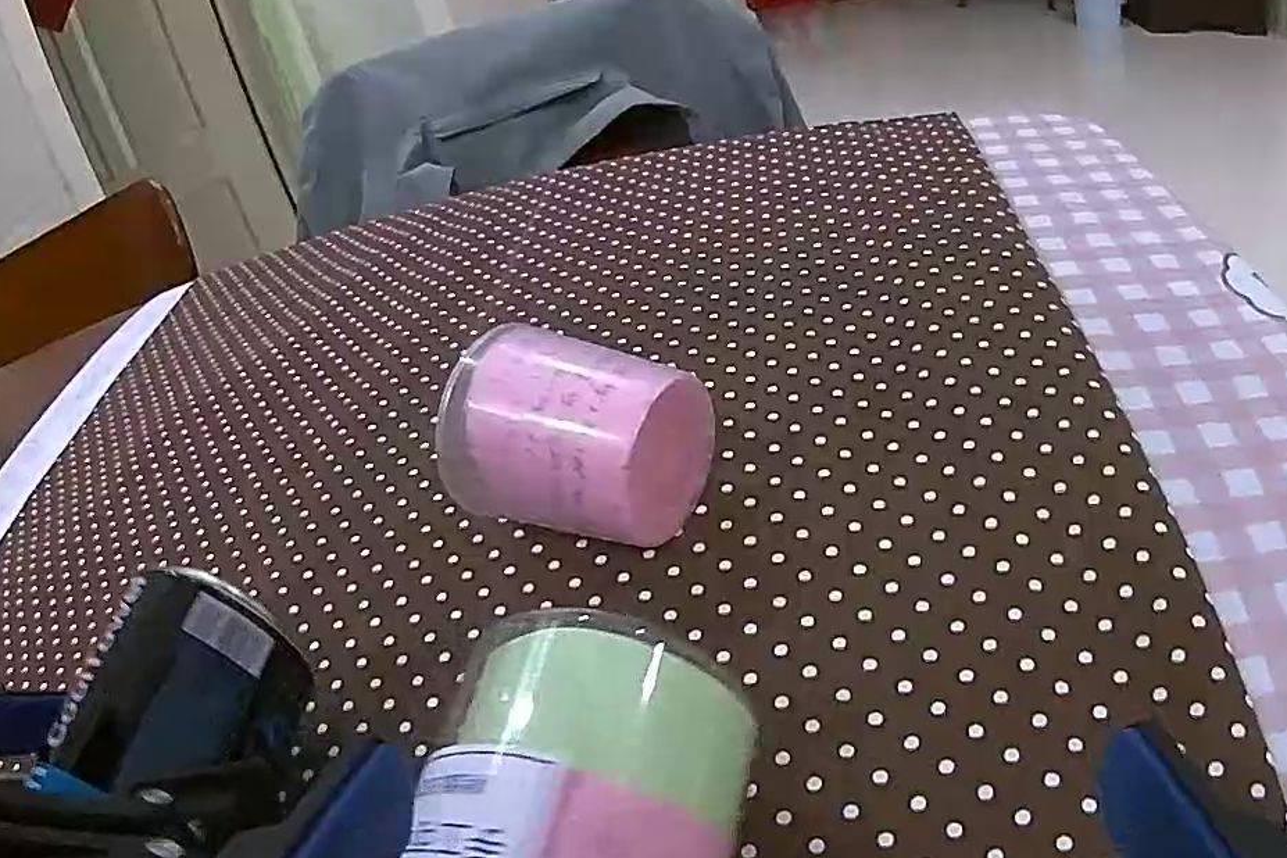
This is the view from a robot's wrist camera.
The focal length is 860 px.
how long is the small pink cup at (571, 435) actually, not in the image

~8.6 cm

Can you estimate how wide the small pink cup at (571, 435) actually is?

~5.7 cm

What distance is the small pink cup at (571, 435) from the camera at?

~24.1 cm

